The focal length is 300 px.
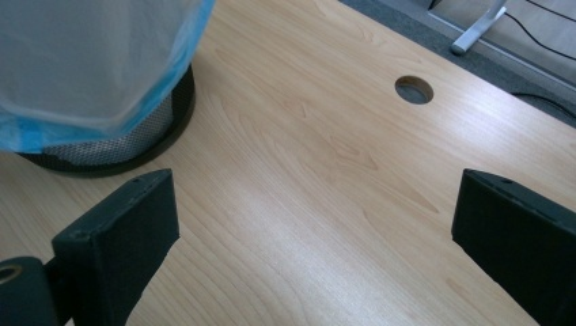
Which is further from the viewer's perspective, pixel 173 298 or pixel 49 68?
pixel 173 298

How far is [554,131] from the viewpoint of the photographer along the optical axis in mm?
348

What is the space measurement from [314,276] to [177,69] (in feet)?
0.649

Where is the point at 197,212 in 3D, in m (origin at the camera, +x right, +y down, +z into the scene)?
(-0.082, 0.046, 0.271)

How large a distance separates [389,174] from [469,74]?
0.685 ft

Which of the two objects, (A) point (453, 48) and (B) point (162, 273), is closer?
(B) point (162, 273)

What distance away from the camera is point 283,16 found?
0.427 metres

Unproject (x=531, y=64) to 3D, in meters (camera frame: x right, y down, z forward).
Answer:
(1.132, -0.455, 1.358)

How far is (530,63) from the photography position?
4.465 ft

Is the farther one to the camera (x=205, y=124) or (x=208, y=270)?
(x=205, y=124)

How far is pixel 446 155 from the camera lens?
0.319 meters

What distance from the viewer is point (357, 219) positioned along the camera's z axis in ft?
0.906

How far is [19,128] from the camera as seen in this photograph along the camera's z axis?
190 millimetres

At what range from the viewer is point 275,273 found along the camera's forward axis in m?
0.249

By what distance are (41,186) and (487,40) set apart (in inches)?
70.15

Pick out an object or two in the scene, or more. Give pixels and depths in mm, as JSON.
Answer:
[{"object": "bin", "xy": [95, 87], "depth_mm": 168}]

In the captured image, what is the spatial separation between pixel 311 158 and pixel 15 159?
29.0cm

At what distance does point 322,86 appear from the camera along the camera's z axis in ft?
1.182
